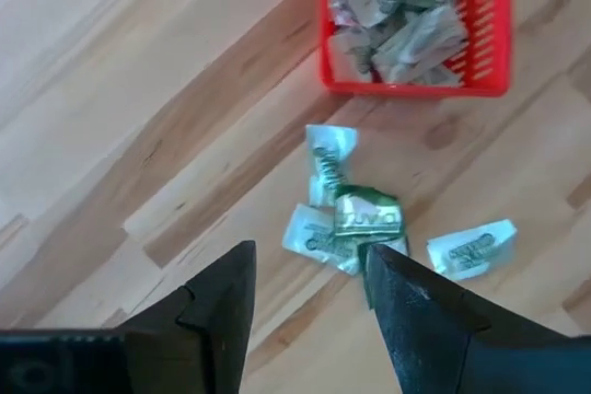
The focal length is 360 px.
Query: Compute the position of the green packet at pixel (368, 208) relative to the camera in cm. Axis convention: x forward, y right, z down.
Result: (25.6, 6.0, 0.6)
